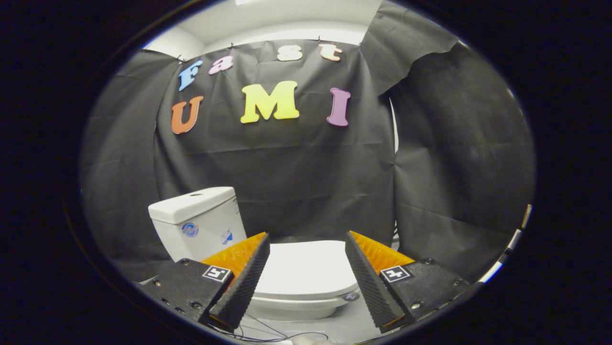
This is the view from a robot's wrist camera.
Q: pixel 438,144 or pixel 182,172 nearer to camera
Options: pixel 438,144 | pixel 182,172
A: pixel 438,144
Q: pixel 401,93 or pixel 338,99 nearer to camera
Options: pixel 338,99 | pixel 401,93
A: pixel 401,93
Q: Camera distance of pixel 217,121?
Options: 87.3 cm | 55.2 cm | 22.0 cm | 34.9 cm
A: 87.3 cm
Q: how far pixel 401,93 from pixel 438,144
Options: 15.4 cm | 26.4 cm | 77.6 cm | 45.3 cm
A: 45.3 cm
